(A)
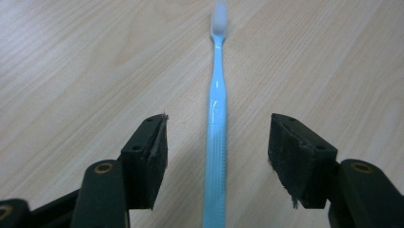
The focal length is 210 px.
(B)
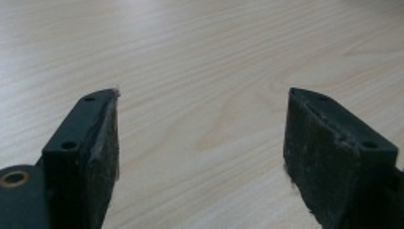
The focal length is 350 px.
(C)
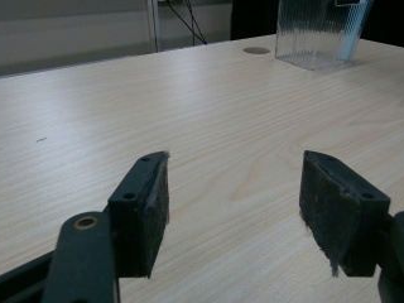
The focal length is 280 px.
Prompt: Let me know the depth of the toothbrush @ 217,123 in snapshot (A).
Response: about 5.5 inches

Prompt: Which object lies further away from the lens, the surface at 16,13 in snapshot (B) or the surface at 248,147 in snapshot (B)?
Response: the surface at 16,13 in snapshot (B)

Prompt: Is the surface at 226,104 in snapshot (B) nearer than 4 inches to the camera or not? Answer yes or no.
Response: no

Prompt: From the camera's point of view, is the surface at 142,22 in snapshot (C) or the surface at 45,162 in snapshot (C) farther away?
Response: the surface at 142,22 in snapshot (C)

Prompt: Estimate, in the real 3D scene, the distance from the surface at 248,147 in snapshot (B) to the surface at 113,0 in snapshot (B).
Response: about 9.3 inches

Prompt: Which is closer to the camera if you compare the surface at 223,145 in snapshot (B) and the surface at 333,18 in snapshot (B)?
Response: the surface at 223,145 in snapshot (B)

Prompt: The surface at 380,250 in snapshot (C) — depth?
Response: about 2.7 inches

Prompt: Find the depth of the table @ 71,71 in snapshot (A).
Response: about 6.1 inches

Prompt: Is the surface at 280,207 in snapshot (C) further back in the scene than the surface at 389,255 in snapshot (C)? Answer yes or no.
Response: yes

